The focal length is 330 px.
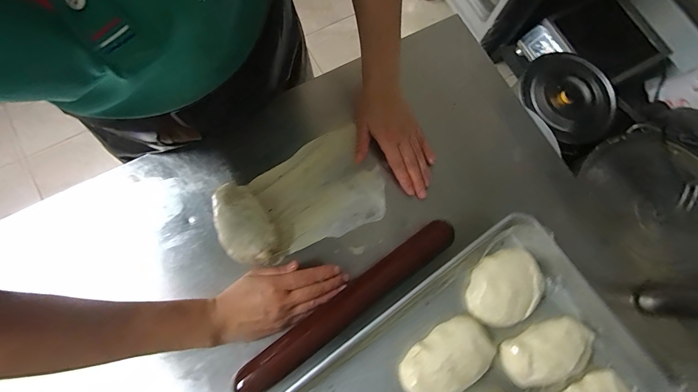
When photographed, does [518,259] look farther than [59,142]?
No

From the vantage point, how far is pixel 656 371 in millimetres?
403

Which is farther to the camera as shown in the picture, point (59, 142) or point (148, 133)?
point (59, 142)

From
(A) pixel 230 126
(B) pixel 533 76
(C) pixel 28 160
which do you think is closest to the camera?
(A) pixel 230 126

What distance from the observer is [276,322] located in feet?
1.284

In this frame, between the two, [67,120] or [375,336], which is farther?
[67,120]

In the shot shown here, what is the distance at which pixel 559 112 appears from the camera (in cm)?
106.2

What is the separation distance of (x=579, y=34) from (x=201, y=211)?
1.582m

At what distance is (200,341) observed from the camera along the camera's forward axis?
1.200 ft

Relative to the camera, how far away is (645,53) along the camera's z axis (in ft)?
4.192

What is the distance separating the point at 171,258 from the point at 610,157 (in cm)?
117.2

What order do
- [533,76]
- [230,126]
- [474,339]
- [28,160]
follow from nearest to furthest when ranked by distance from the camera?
[474,339], [230,126], [533,76], [28,160]

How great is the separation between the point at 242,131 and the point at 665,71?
70.76 inches

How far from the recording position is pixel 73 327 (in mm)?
284

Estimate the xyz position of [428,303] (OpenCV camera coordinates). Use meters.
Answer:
(0.107, 0.145, 0.445)

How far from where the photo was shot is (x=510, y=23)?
4.828 ft

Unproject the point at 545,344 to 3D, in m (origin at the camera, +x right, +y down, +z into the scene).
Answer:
(0.246, 0.187, 0.413)

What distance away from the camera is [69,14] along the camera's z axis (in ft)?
0.573

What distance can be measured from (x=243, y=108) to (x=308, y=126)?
4.76 inches

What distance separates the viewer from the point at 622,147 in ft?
3.243

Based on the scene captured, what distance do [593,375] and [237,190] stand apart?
0.513 metres

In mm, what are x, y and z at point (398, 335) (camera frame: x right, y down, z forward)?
(65, 185, 435)

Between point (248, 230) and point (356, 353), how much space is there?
211mm
